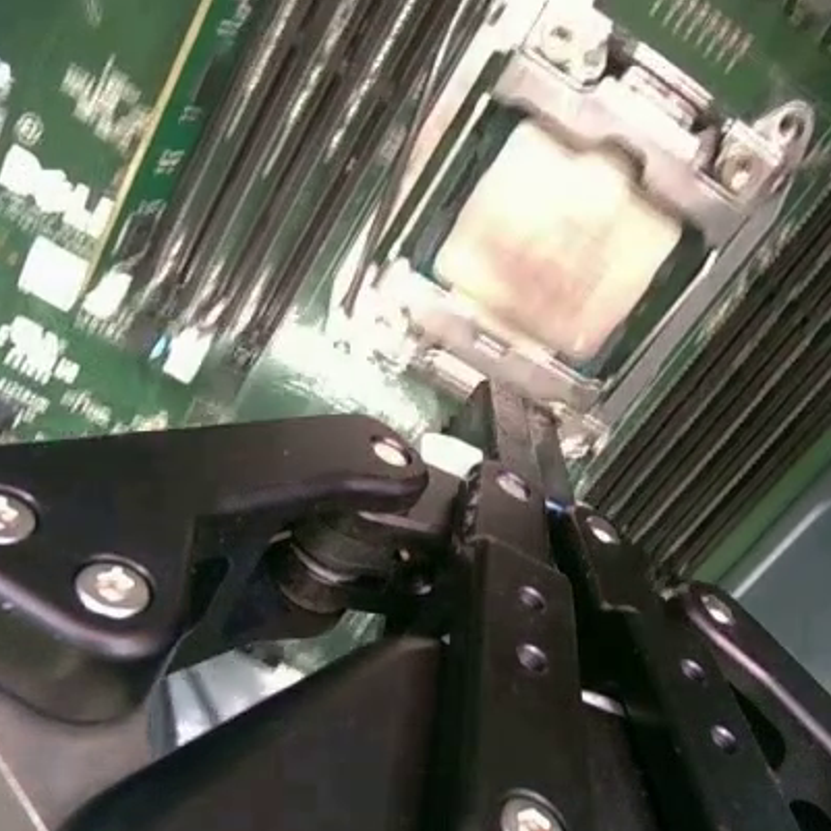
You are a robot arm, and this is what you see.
At what distance from the camera does the cpu appear? Answer in metres. Somewhere near 0.180 m.
What width must the gripper clear to close on the cpu? Answer in metres. About 0.044 m, judging by the image.
